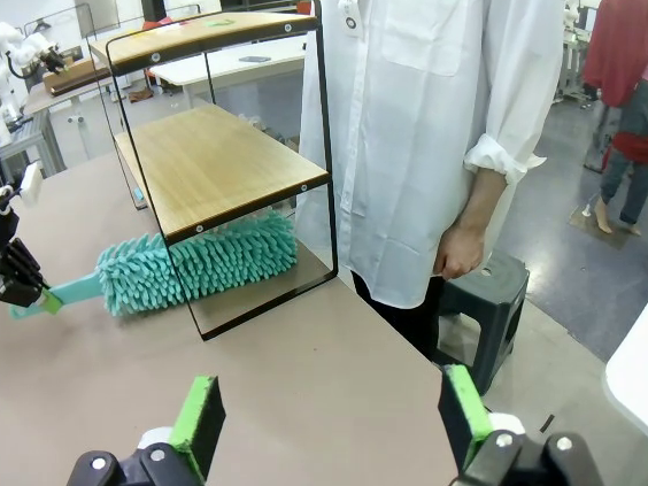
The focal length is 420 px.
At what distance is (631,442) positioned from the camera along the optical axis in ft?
3.283

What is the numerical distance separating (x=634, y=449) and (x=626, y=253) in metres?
1.183

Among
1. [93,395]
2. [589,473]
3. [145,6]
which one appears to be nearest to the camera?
[589,473]

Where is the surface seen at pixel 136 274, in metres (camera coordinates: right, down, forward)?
(-0.244, 0.039, 0.501)

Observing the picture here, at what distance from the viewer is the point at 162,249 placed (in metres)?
0.535

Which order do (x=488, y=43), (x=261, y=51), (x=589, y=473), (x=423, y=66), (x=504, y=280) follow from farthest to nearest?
1. (x=261, y=51)
2. (x=504, y=280)
3. (x=423, y=66)
4. (x=488, y=43)
5. (x=589, y=473)

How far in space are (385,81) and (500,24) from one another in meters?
0.193

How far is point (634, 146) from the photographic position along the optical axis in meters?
1.689

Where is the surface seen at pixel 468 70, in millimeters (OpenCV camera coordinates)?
(198, -238, 515)

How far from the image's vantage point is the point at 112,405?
416 mm

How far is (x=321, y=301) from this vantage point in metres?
0.540

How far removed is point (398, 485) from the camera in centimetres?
33.6

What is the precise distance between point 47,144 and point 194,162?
233.8 cm

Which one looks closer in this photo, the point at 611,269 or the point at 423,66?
the point at 423,66

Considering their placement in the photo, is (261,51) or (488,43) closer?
(488,43)

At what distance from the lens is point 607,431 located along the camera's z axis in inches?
41.81

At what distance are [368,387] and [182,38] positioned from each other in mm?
396

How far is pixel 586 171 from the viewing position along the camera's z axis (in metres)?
2.525

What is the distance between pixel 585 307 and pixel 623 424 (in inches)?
23.42

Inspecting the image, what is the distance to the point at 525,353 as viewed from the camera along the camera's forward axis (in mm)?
1387

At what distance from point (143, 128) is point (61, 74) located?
1.955 m

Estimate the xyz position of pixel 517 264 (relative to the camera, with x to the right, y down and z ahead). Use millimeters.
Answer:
(634, 67, 1257)

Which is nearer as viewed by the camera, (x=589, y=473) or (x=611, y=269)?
(x=589, y=473)
